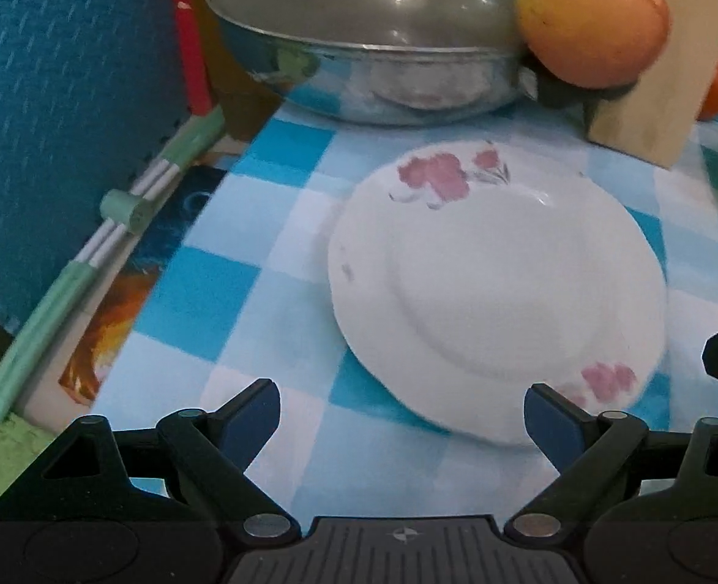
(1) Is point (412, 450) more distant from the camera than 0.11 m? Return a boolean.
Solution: True
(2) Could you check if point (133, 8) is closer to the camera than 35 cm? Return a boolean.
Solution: False
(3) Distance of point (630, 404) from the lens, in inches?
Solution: 6.8 in
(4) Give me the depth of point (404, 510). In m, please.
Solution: 0.172 m
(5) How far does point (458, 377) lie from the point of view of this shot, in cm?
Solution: 18.8 cm
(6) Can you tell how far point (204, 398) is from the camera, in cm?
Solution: 19.8 cm
